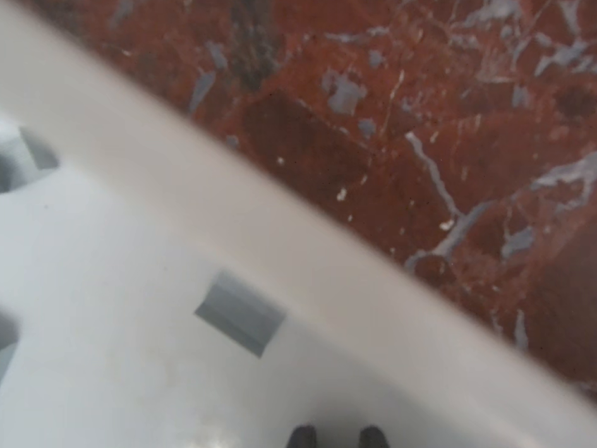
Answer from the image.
**Question:** What's the camera's distance to point [73, 365]?
**Answer:** Around 10.2 cm.

**Question:** How far is point [381, 136] from me, looking through this camera?
**Answer:** Around 8.9 cm.

**Question:** How far away from the viewer does point [394, 2] sit?
**Answer:** Around 8.5 cm.

**Question:** What distance separates point [430, 10] from point [394, 2]?
**Answer:** Around 0.8 cm.

**Question:** Depth of point [477, 54] from the viewer?
**Answer:** Around 8.5 cm.

**Question:** How much is the distance from point [477, 54] to point [73, 365]?
**Answer:** Around 10.9 cm.

**Question:** I want to know how far point [151, 37] is from the camera.
**Answer:** Around 9.2 cm.

